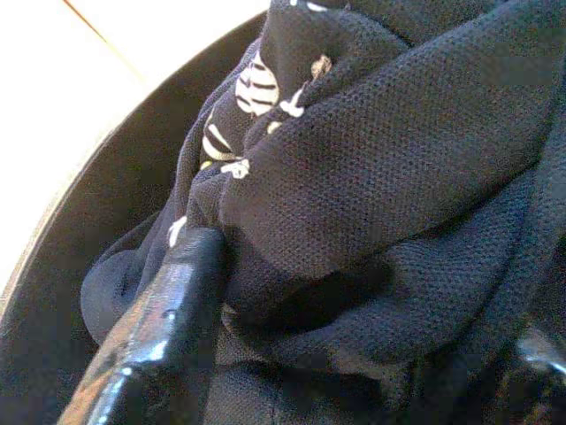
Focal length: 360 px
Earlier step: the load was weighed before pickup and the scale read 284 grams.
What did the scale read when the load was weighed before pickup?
284 grams
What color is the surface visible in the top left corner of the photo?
White or cream
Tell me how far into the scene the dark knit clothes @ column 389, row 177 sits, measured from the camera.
Approximately 63 mm.
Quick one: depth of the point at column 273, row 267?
Approximately 77 mm.
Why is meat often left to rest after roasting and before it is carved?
Resting lets the juices redistribute so that less is lost when the meat is cut.
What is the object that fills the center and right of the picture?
It is a bunched-up piece of dark textured fabric, probably a garment.
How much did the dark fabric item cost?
Can't tell from the photo
